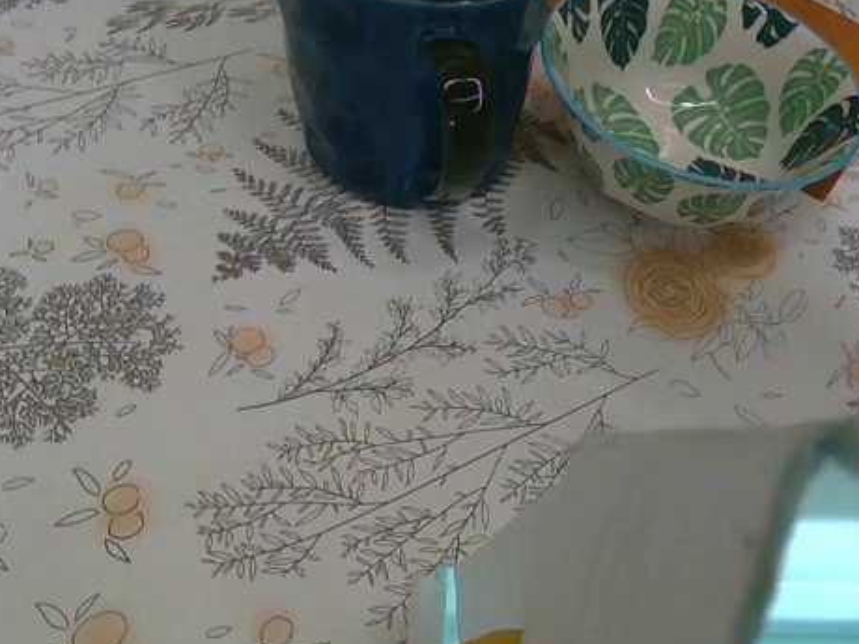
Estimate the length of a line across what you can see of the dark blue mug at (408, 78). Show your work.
True size ≈ 7.9 cm
Opposite edges: (292, 78), (527, 78)
Apparent size = 527 - 292 = 235 px
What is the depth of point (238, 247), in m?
0.253
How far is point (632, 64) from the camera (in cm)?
30.6
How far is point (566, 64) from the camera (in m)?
0.272
